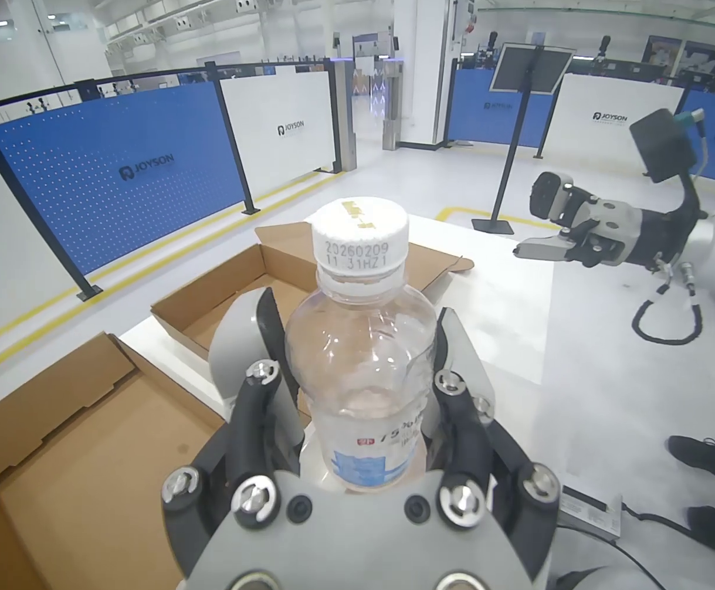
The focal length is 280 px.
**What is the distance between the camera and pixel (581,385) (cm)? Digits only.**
117.8

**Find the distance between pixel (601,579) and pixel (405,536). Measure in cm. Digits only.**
87.4

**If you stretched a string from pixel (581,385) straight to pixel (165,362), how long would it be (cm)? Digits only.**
152.2

